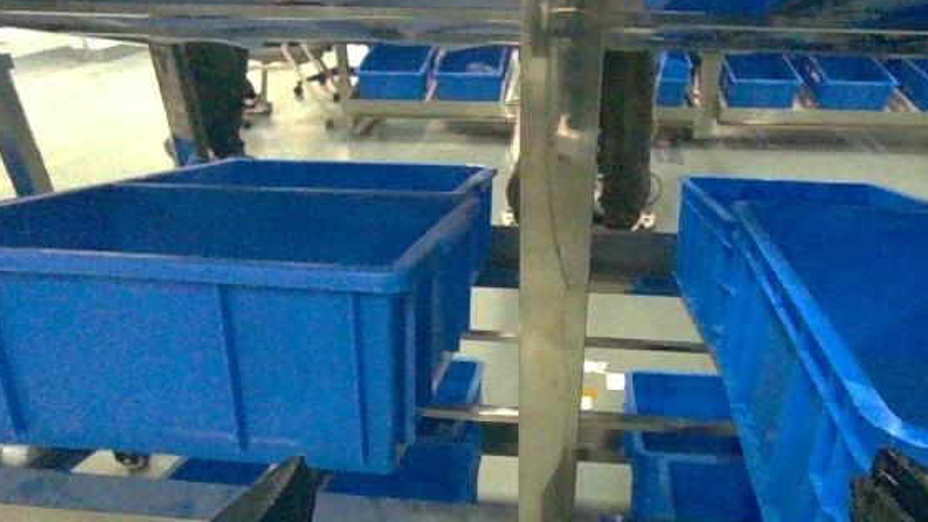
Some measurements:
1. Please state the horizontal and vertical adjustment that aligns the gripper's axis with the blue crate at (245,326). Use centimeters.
left: 21.8; down: 18.8
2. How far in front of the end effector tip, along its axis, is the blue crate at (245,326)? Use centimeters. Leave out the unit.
34.5
